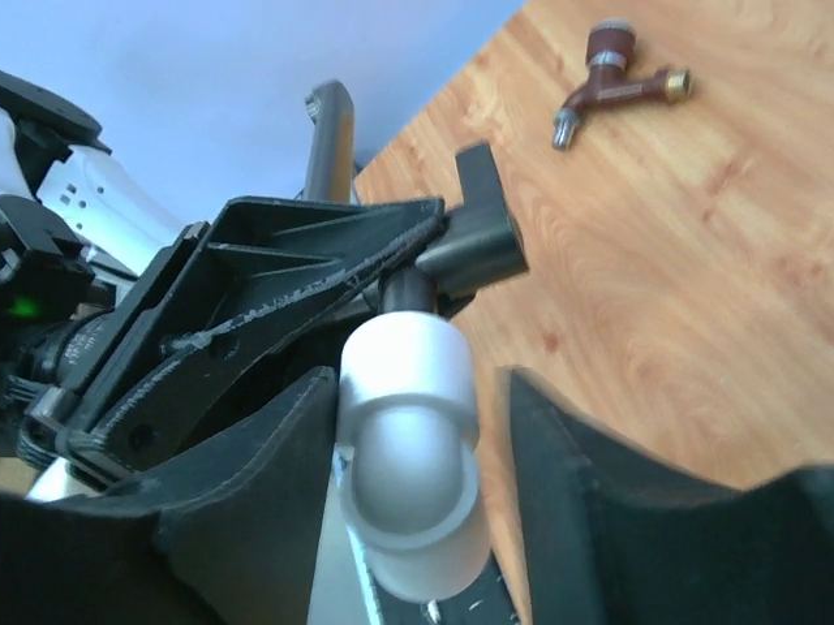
Operator: How far from the camera would you say the white elbow fitting at (x=407, y=417) is (cm)? Number only.
Robot: 13.3
Operator: Is the brown faucet found on the right side of the jaws from the camera's view?
Robot: Yes.
Operator: How far laterally do the gripper fingers have to travel to be aligned with the white elbow fitting at (x=407, y=417) (cm)? Number only. Positive means left.
Robot: -0.2
Operator: Report the distance the brown faucet lies ahead of the fingertips along the gripper's heading. I need it in cm. Number only.
Robot: 34.3
